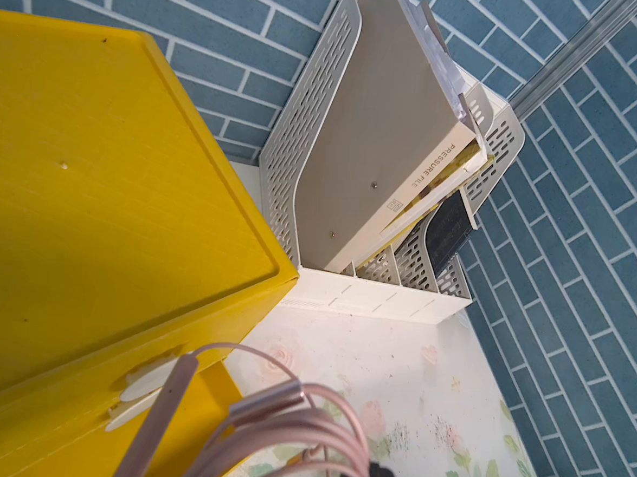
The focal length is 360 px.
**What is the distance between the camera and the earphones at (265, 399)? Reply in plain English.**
The depth is 92 mm.

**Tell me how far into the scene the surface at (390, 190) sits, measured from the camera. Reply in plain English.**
379 mm, roughly.

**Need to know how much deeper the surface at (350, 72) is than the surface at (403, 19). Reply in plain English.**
70 mm more distance.

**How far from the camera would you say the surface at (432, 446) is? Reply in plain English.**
Roughly 499 mm from the viewpoint.

